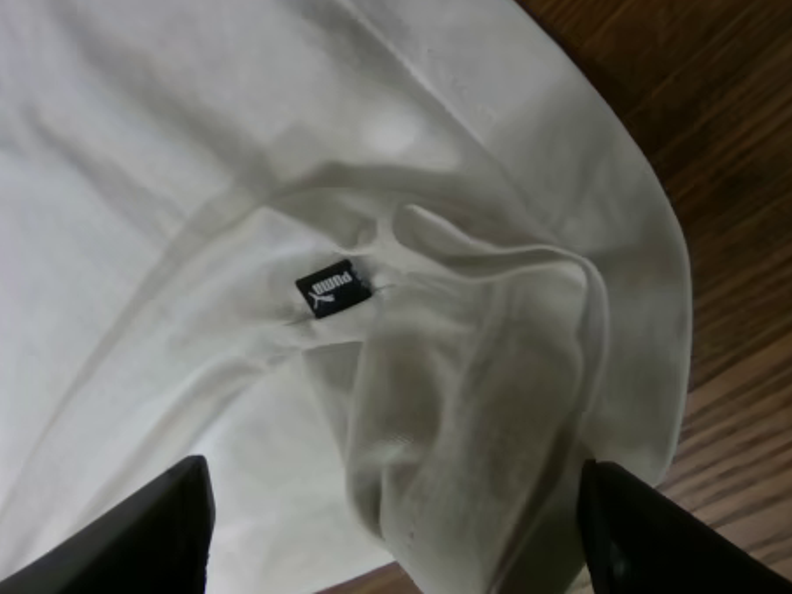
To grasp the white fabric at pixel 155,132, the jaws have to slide left.
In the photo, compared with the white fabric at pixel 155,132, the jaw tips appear lower.
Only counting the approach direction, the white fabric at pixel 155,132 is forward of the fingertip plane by 10.4 centimeters.
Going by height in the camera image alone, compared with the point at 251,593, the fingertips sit higher.
